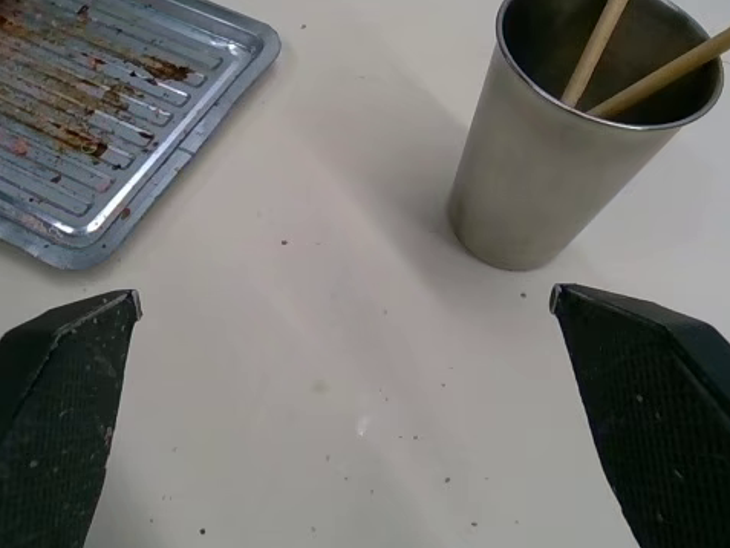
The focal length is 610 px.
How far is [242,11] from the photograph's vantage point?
28.5 cm

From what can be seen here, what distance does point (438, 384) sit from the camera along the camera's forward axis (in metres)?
0.209

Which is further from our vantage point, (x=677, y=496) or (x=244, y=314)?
(x=244, y=314)

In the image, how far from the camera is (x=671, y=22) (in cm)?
19.1

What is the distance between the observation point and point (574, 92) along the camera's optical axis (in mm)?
200

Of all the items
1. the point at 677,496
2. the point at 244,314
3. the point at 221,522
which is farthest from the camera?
the point at 244,314

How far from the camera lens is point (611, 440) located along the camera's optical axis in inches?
3.44

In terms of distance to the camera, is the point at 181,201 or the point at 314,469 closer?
the point at 314,469

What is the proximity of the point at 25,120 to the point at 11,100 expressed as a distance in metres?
0.014

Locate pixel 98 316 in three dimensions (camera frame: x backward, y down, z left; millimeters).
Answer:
(-83, 6, 38)

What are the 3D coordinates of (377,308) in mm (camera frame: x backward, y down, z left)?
(-221, 12, -4)

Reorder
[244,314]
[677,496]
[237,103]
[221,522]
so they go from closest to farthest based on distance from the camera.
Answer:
[677,496] → [221,522] → [244,314] → [237,103]

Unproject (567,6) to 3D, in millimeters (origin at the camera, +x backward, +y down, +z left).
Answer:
(-198, -87, -66)

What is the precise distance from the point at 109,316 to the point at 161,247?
13.8cm

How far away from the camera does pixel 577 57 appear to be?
0.210 meters

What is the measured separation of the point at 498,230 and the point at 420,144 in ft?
0.194

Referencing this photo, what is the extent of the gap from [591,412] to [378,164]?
173mm

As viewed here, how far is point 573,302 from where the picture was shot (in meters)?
0.101

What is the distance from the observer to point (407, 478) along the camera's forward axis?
192mm

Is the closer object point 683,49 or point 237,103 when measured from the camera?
point 683,49

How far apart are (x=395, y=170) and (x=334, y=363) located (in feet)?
0.290

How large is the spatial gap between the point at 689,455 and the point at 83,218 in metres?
0.204

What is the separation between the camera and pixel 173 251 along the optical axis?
0.218 m
